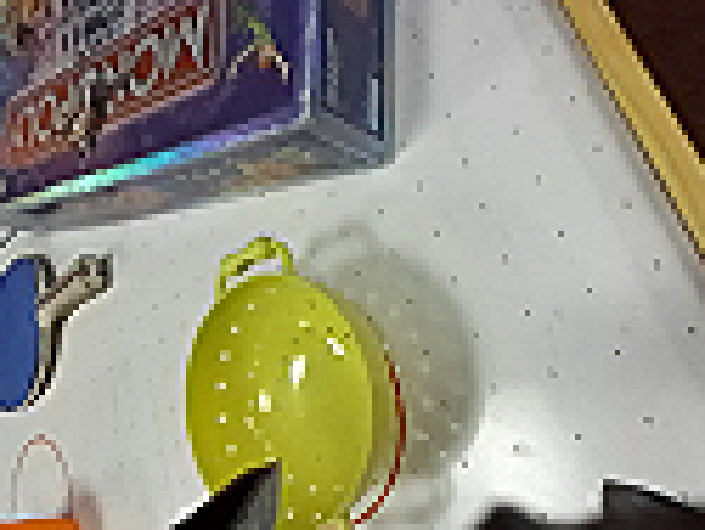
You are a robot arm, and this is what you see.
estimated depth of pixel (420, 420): 0.230 m
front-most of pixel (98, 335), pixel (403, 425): Pixel (403, 425)
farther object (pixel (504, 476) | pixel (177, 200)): Pixel (177, 200)
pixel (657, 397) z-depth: 0.175 m
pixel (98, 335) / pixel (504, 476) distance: 0.333 m
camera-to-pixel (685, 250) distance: 0.173 m
